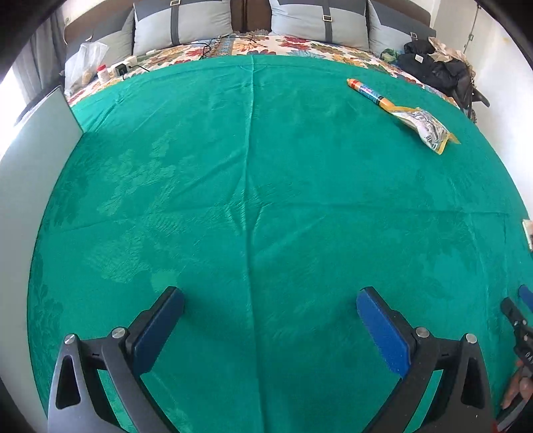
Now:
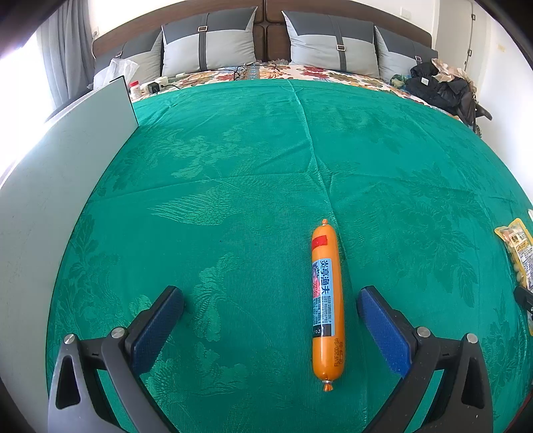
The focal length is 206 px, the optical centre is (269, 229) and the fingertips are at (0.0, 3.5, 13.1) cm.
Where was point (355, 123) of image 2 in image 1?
[319, 113]
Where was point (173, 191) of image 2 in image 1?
[95, 234]
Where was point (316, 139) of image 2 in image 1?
[255, 146]
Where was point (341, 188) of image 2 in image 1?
[269, 228]
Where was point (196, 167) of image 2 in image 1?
[116, 199]
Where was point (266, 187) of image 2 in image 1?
[177, 231]
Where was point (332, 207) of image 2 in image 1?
[250, 262]
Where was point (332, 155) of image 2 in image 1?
[271, 171]
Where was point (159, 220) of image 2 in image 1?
[85, 270]
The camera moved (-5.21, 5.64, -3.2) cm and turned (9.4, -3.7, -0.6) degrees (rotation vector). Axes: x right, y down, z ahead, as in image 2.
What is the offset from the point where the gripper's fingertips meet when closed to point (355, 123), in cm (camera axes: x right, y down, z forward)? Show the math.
In image 1: (319, 113)
Lens distortion: too large to triangulate
Depth ≈ 24.6 cm
Right of the camera ≈ 12.2 cm
Down from the camera ≈ -15.0 cm
Offset = (right, down, depth) - fingertips = (12.2, -15.0, 24.6) - (0.0, 3.5, 13.1) = (12.2, -18.5, 11.5) cm
Between the fingers? no
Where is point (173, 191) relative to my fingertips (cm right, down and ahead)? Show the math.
In image 1: (95, 234)
Lens distortion: large, but it has little effect on this depth
Without the rotation = (95, 234) rotated by (-9.4, 3.7, 0.6) degrees = (114, 265)
Shift in y = 265 - 191 = 74 px
Pixels from centre = 265 - 229 = 36 px
Depth = (focal length * move down - pixels from centre * move ahead) / shift = (206 * 5.64 - 36 * (-3.2)) / 74 = (1161.84 - (-115.2)) / 74 = 1277.04 / 74 = 17.3 cm
Right of the camera ≈ -8.9 cm
Down from the camera ≈ -3.5 cm
Offset = (right, down, depth) - fingertips = (-8.9, -3.5, 17.3) - (0.0, 3.5, 13.1) = (-8.9, -7.0, 4.2) cm
Between the fingers? no
